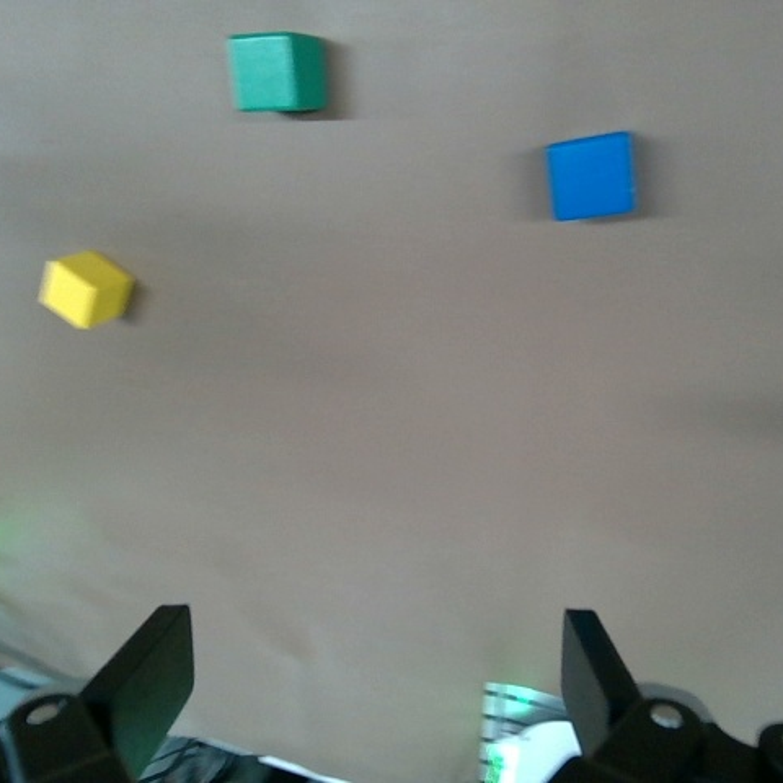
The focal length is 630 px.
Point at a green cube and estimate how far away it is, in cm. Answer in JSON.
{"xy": [278, 72], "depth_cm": 43.9}
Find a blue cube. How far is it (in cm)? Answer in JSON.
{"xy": [591, 175], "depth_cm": 40.7}
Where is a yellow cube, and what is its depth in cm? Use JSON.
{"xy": [85, 289], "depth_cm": 57.5}
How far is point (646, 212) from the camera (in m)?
0.447
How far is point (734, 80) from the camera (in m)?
0.399
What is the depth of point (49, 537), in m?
0.835
